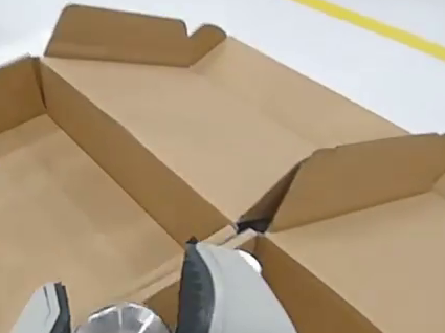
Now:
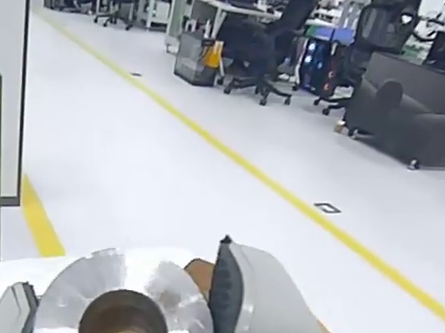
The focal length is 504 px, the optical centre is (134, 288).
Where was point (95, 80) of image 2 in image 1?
out of view
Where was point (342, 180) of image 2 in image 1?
out of view
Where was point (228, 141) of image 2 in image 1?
out of view
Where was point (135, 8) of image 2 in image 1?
out of view
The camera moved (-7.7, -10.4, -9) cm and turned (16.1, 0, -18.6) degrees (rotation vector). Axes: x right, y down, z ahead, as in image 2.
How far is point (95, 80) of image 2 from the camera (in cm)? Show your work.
Match in image 1: out of view, so can't triangulate
Depth by eye ≈ 412.4 cm
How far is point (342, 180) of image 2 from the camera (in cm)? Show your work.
Match in image 1: out of view, so can't triangulate
Depth by eye ≈ 302.6 cm
